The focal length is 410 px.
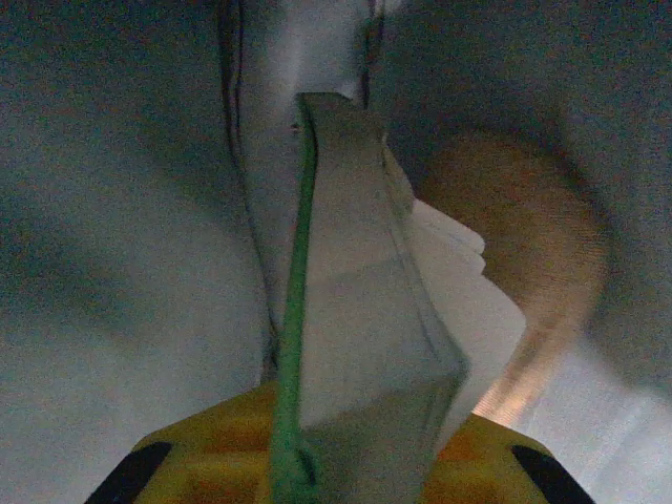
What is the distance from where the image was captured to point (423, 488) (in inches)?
2.20

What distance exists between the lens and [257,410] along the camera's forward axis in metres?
0.075

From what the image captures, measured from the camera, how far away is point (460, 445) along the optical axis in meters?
0.066

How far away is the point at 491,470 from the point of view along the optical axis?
58mm

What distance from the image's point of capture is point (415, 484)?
55 mm

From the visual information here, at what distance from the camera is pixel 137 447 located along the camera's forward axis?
0.206ft

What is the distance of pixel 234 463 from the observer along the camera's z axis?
0.194ft

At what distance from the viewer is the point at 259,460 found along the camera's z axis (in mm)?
60
